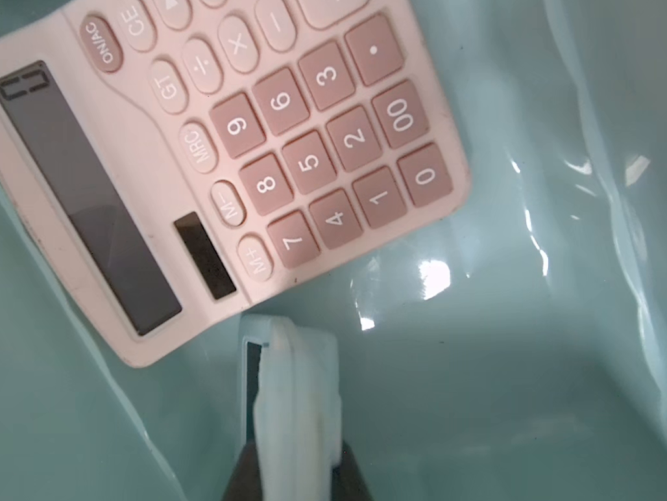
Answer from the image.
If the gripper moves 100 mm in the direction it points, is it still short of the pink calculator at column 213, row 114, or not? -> no
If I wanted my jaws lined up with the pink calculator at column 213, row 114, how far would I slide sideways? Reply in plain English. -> Lining my fingers up with the pink calculator at column 213, row 114 takes a sideways move of 30 mm left.
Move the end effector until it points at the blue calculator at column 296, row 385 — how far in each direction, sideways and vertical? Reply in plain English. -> In the wrist camera view, aligning the jaws with the blue calculator at column 296, row 385 takes a move of 1 mm left and 27 mm up.
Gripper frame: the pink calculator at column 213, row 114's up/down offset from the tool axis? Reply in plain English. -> Seen from the wrist camera, the pink calculator at column 213, row 114 sits off the gripper axis vertically, at 51 mm up.
